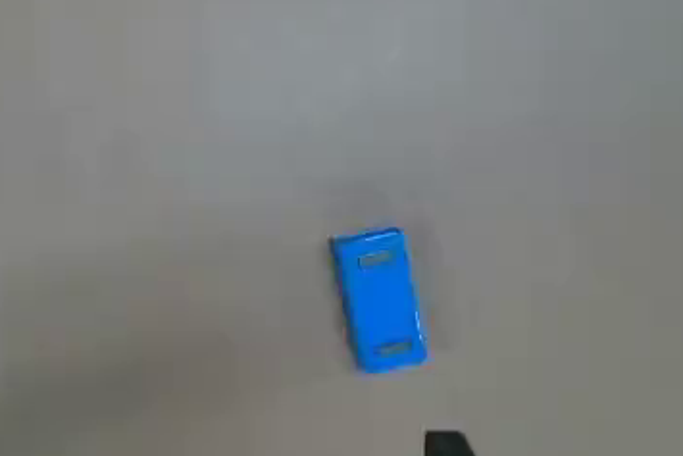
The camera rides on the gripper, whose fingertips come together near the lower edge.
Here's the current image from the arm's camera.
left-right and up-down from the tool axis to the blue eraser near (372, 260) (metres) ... right 0.099 and down 0.059
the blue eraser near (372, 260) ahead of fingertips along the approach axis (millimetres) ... 416
